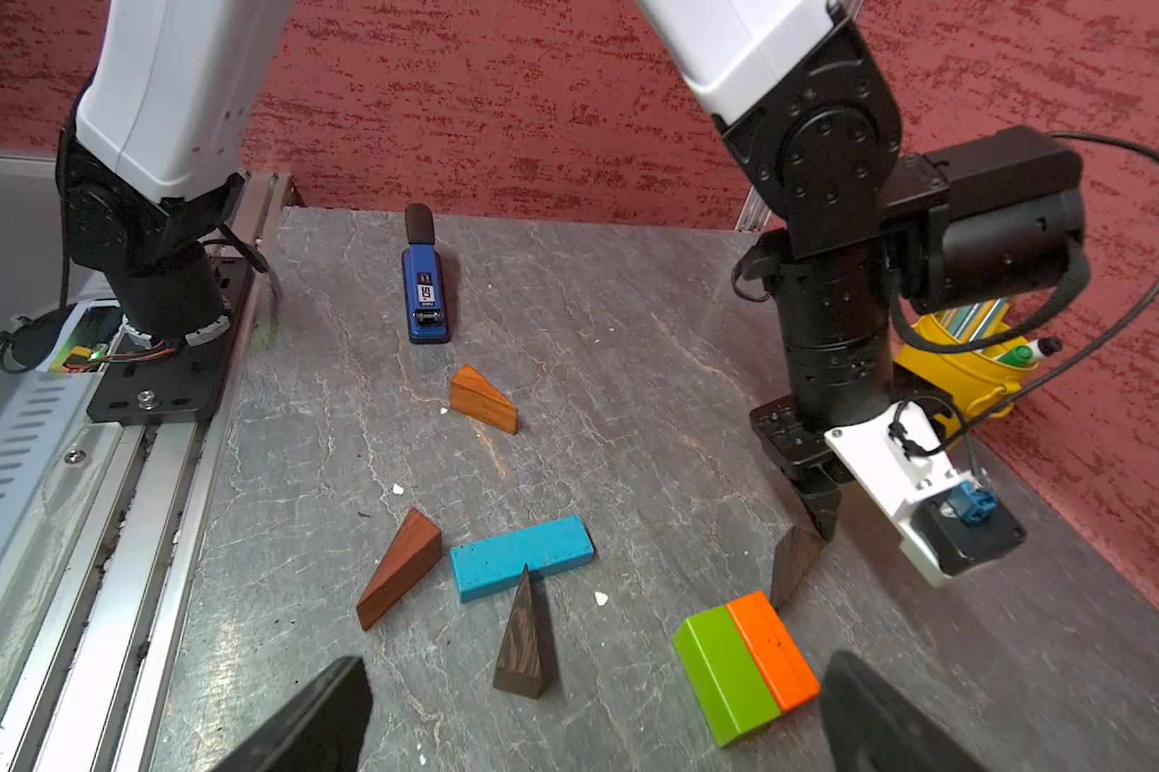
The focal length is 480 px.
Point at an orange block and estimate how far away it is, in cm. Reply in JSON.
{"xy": [791, 681], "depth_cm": 27.3}
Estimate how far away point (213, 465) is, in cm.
32.5
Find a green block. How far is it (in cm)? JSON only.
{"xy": [739, 707], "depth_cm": 25.9}
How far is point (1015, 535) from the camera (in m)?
0.217
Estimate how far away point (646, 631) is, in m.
0.307
